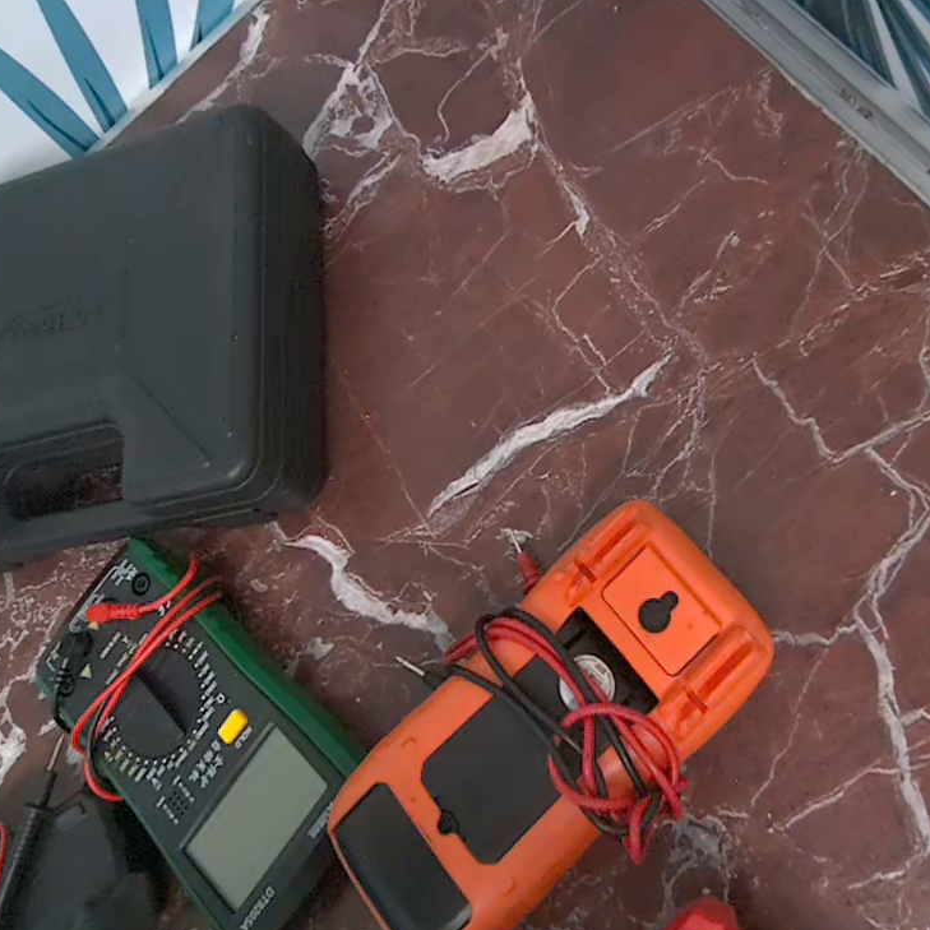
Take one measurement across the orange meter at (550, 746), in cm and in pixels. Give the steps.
Actual size ≈ 17.2 cm
Opposite edges: (370, 905), (733, 587)
Size in the image = √((733 − 370)² + (905 − 587)²) = 483 px
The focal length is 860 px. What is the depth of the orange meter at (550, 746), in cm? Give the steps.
Depth = focal length × actual size / size in the image = 860 × 17.2 / 483 = 30.6 cm
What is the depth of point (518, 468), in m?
0.398
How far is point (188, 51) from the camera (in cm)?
56.4
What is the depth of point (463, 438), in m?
0.411
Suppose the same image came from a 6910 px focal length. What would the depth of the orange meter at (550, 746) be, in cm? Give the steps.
Depth = focal length × actual size / size in the image = 6910 × 17.2 / 483 = 246.1 cm
